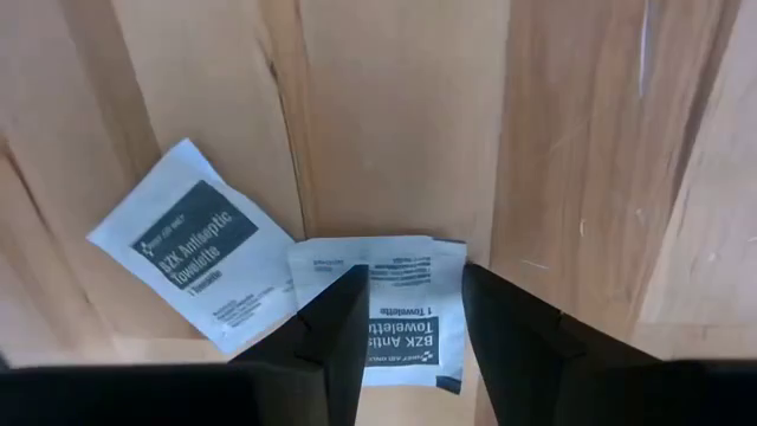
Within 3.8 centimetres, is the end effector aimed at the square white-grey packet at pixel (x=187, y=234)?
No.
